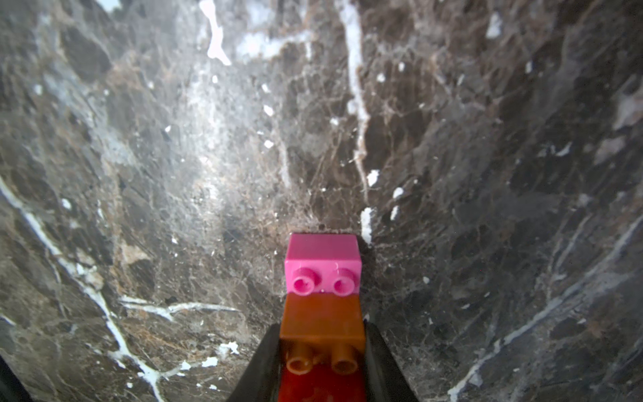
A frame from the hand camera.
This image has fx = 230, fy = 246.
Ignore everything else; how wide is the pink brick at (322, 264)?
0.032 meters
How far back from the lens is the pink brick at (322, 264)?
0.094 meters
